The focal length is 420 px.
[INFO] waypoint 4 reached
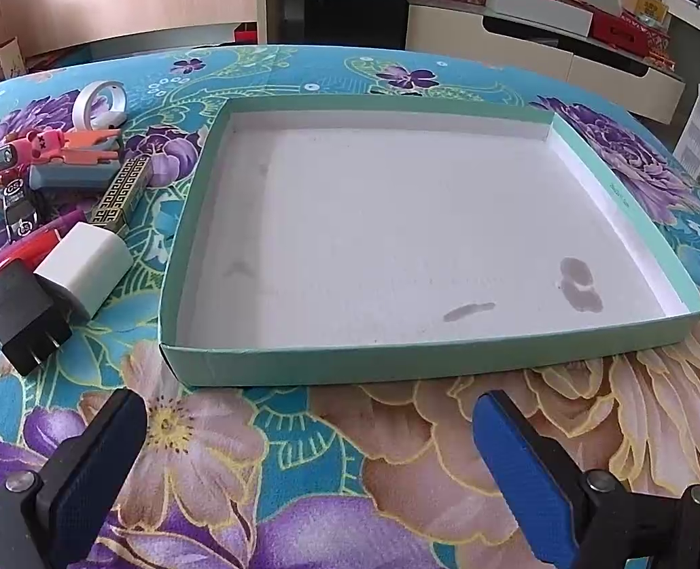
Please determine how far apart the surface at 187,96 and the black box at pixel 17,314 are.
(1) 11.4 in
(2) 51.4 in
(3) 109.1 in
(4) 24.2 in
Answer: 1
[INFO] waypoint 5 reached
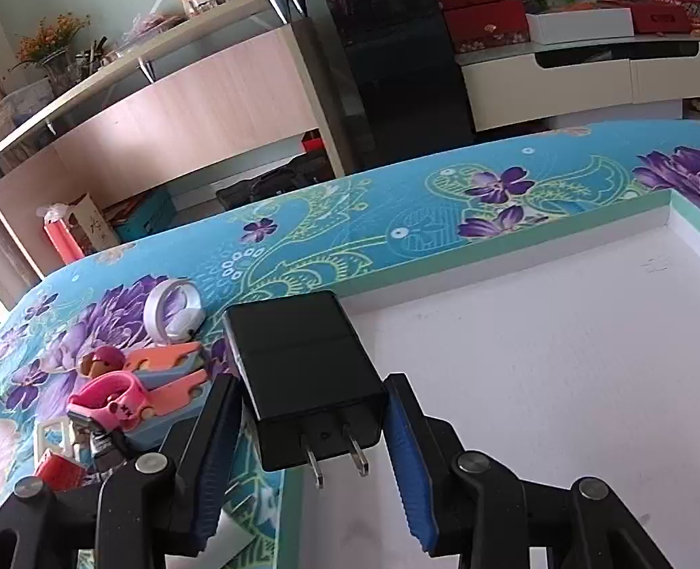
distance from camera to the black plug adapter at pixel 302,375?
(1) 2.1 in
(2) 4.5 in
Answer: 2
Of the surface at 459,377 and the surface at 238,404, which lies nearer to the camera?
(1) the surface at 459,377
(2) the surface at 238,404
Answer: 2
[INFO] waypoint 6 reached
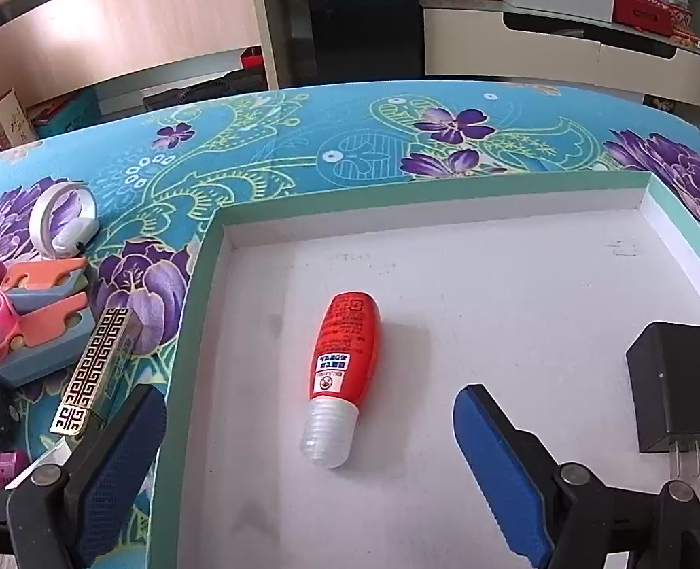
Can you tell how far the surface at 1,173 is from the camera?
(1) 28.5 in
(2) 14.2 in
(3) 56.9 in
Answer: 2
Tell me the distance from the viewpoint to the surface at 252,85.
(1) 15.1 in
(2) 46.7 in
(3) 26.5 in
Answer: 2
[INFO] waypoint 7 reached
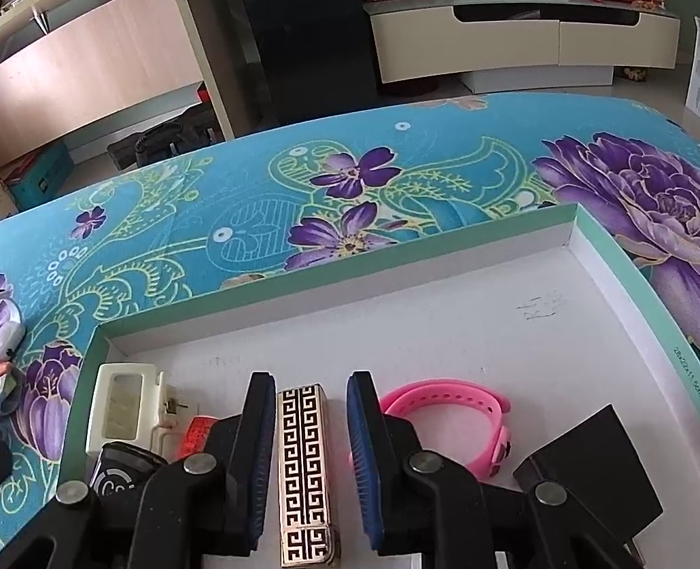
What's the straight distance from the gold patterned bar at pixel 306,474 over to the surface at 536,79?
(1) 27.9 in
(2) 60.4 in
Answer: 2
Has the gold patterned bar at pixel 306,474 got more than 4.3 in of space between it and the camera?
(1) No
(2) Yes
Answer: 2
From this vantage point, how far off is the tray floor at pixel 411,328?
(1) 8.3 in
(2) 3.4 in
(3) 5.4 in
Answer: 1
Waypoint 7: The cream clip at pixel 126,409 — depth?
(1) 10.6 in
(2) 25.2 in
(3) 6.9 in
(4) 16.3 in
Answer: 3
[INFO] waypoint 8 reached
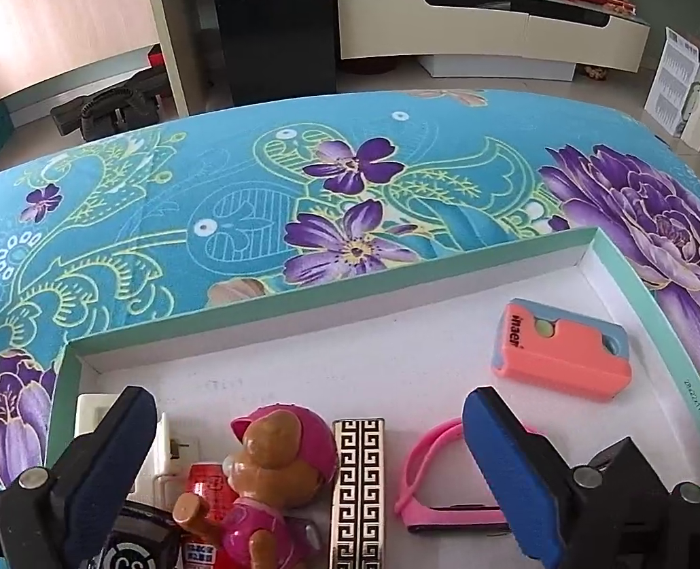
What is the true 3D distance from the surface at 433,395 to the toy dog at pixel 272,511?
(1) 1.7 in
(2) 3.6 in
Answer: 2
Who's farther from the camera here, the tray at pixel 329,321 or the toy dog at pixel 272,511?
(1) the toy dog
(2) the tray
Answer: 2
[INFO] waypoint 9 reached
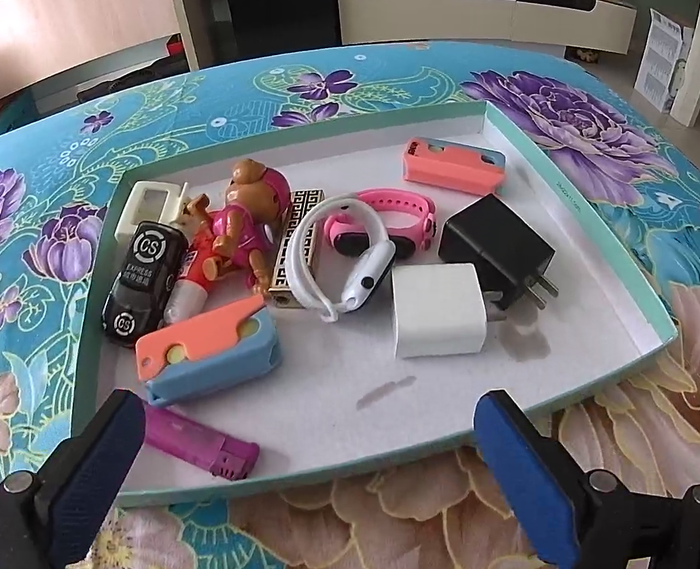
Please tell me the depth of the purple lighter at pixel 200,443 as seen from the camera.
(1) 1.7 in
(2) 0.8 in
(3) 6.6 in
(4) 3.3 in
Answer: 3
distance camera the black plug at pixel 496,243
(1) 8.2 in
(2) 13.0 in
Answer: 1
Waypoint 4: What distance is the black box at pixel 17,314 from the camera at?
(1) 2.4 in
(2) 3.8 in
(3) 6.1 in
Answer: 3
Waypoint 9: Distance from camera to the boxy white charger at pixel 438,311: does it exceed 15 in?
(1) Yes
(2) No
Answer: 2
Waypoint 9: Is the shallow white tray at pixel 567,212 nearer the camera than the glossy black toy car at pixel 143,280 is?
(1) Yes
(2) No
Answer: 2
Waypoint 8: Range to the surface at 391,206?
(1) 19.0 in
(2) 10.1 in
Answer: 2
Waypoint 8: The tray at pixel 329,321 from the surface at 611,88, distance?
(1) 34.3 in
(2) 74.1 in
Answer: 2
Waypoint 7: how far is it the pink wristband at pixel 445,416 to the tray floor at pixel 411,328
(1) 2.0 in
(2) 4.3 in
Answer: 1
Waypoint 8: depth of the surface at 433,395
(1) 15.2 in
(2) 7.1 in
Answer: 2
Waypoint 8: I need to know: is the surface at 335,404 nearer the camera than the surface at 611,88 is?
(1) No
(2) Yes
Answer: 2
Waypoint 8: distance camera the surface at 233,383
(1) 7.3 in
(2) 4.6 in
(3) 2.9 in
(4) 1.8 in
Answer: 1
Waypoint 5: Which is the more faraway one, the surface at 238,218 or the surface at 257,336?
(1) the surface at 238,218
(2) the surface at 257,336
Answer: 1
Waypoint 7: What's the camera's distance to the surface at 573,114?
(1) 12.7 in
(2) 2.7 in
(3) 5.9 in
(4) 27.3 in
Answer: 1
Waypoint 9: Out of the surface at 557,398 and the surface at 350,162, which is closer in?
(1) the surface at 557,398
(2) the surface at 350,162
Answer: 1
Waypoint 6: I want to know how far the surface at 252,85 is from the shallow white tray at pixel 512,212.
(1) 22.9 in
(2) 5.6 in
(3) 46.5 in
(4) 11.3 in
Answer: 3
